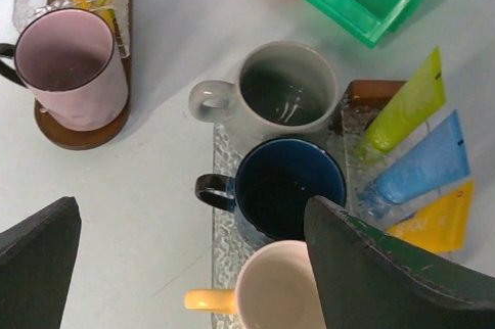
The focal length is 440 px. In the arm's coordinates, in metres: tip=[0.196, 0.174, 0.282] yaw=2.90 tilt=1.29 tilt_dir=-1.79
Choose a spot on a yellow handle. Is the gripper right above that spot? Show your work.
Yellow handle: pixel (214, 300)
Going straight down, the gripper lands at: (214, 288)
Offset right in the picture ≈ 0.002 m
Offset up in the picture ≈ -0.018 m
Picture right, in the arm's axes = (cos(yaw), sin(yaw)) = (cos(2.90), sin(2.90)) = (-0.971, 0.239)
Picture up, in the arm's axes = (-sin(yaw), cos(yaw)) = (-0.239, -0.971)
Move = offset right * picture right + offset up * picture up = 0.002 * (-0.971, 0.239) + (-0.018) * (-0.239, -0.971) = (0.002, 0.018) m
New position = tip + move = (0.196, 0.174) + (0.002, 0.018) = (0.198, 0.192) m
Distance to move = sqrt(0.002^2 + 0.018^2) = 0.018 m
Lined up (within 0.02 m)? 0.018 < 0.02, so yes
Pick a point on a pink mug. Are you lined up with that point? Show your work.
Pink mug: pixel (69, 71)
Going straight down, the gripper lands at: (214, 288)
Offset right in the picture ≈ -0.144 m
Offset up in the picture ≈ 0.211 m
Picture right, in the arm's axes = (cos(yaw), sin(yaw)) = (cos(2.90), sin(2.90)) = (-0.971, 0.239)
Picture up, in the arm's axes = (-sin(yaw), cos(yaw)) = (-0.239, -0.971)
Move = offset right * picture right + offset up * picture up = -0.144 * (-0.971, 0.239) + 0.211 * (-0.239, -0.971) = (0.089, -0.239) m
New position = tip + move = (0.196, 0.174) + (0.089, -0.239) = (0.285, -0.065) m
Distance to move = sqrt(0.089^2 + (-0.239)^2) = 0.255 m
Lined up (within 0.02 m)? 0.255 >= 0.02, so no
